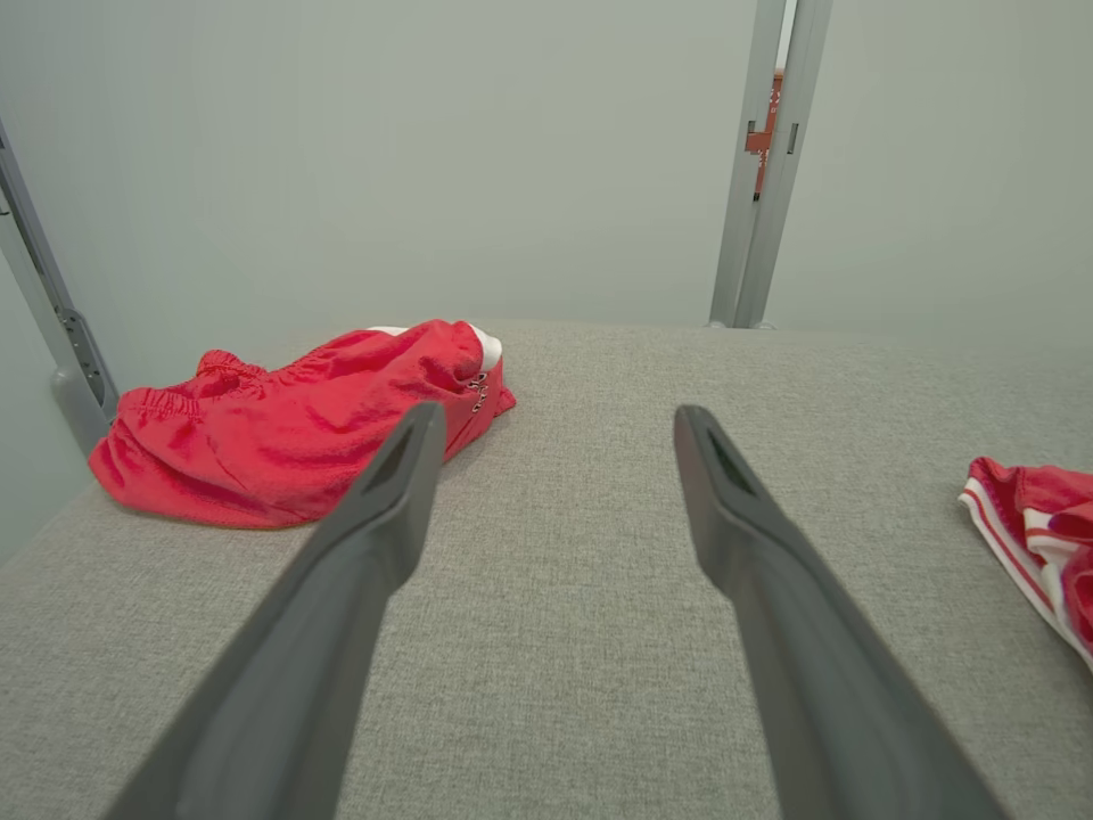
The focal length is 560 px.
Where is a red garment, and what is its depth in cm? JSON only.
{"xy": [240, 448], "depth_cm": 27.5}
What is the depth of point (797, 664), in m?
0.06
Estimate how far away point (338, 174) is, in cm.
72.9
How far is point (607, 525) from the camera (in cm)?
26.7
